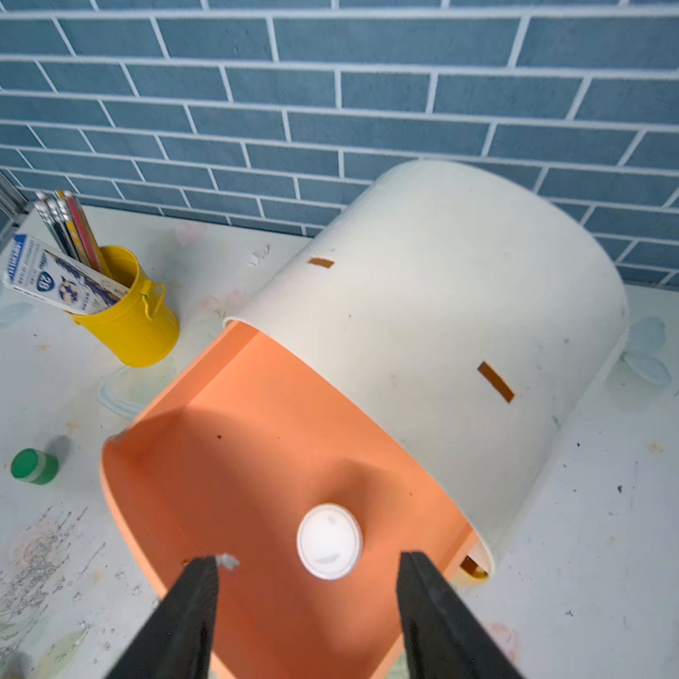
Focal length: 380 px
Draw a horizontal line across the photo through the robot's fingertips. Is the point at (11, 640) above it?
no
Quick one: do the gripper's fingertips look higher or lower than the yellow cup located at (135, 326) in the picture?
lower
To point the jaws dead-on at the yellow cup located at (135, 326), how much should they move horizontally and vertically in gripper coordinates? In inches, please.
7.5 in left / 3.3 in down
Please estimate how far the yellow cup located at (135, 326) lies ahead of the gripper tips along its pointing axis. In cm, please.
34.1 cm
